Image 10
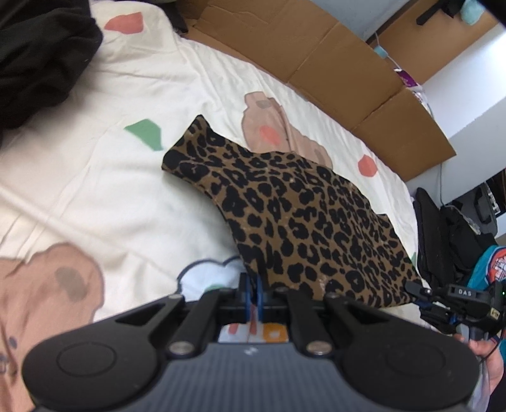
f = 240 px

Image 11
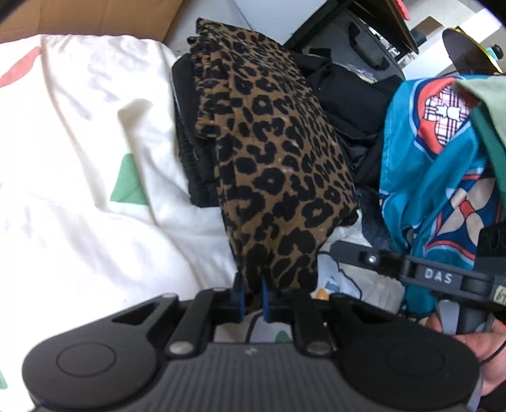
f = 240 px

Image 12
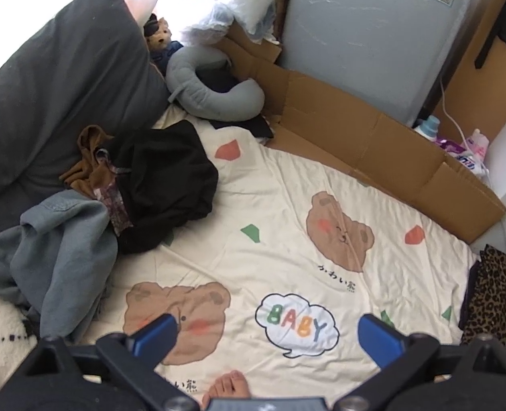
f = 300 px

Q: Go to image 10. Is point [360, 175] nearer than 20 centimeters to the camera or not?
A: No.
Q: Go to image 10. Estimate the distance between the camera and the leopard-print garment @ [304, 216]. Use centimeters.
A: 22.8
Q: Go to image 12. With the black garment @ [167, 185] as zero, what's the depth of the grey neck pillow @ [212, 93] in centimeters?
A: 16.6
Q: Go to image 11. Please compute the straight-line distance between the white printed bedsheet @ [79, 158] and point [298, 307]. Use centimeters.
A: 17.2
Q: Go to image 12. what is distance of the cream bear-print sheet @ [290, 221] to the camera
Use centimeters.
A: 70.7
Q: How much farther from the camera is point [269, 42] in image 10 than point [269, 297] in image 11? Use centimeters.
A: 30.9
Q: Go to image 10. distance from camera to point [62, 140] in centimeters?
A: 15.5
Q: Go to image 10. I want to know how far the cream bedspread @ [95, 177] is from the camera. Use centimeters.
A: 16.3
